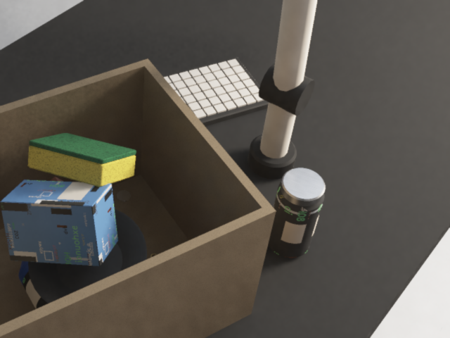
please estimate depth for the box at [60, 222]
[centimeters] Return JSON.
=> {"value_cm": 88.1}
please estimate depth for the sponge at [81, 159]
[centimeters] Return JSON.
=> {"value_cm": 91.3}
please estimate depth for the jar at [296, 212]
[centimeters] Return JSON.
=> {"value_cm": 104.1}
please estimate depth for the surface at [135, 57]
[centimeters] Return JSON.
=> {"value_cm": 138.7}
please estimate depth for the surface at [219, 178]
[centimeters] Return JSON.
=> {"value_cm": 96.3}
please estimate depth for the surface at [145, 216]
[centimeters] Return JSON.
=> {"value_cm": 114.2}
